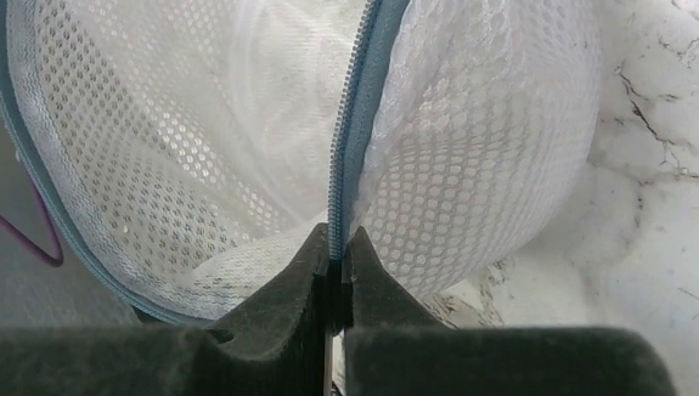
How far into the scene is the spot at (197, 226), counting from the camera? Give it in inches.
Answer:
7.9 in.
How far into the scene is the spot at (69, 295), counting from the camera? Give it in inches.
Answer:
18.8 in.
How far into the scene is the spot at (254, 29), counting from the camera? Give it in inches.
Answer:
8.6 in.
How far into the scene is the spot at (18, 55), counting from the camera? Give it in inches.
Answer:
6.7 in.
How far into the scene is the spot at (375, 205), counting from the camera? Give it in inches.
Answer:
5.2 in.
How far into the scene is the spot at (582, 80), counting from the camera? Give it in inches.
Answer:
5.9 in.
